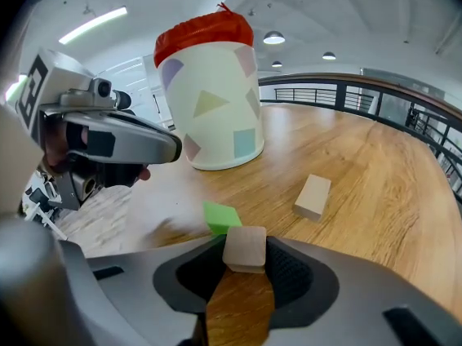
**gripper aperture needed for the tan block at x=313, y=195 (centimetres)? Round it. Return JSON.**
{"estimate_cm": 3}

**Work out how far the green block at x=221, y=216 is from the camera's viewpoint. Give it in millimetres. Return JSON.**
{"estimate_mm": 123}

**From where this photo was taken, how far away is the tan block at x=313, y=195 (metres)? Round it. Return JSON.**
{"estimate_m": 0.13}

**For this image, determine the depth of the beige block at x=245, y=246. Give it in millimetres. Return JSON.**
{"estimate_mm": 91}

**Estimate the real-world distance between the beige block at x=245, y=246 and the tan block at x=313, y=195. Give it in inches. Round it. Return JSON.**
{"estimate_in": 4}

